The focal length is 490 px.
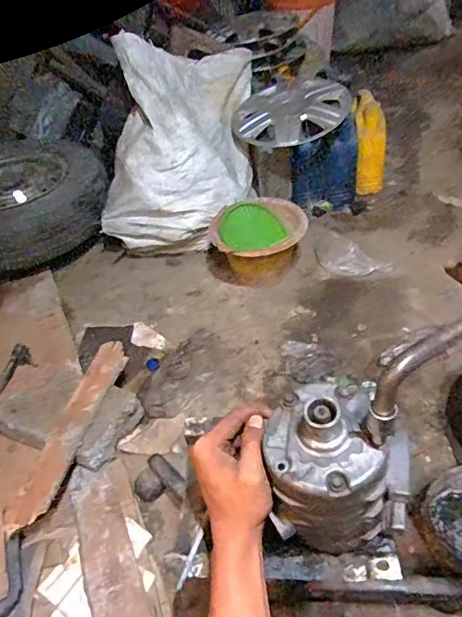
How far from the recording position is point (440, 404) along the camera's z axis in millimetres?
1038

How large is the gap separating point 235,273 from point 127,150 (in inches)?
16.85

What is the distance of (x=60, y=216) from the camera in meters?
1.470

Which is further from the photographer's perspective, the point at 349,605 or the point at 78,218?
the point at 78,218

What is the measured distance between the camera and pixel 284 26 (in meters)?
1.590

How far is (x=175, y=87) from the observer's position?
4.491 ft

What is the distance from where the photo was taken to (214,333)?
1199mm

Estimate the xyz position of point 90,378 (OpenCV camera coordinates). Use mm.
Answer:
(-290, 144, 1014)

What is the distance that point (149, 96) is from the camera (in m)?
1.299

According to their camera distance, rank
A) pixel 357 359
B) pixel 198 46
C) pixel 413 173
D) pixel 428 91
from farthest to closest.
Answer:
1. pixel 428 91
2. pixel 413 173
3. pixel 198 46
4. pixel 357 359

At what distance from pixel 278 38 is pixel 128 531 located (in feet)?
4.884

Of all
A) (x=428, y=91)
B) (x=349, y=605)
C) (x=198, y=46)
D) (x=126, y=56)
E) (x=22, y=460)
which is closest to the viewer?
(x=349, y=605)

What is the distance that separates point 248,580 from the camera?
0.411 m

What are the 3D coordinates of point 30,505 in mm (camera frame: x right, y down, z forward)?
(-343, 338, 843)

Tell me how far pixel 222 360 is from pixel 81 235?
65.4cm

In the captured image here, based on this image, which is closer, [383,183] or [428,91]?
[383,183]

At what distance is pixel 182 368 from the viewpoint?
1136 mm

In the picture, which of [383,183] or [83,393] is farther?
[383,183]

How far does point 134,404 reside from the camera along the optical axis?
100.1cm

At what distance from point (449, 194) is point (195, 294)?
89.3 centimetres

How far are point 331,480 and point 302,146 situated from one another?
119.5cm

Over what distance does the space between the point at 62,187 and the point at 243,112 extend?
588mm

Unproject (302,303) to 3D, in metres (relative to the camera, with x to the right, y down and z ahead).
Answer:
(0.181, -0.012, 1.238)
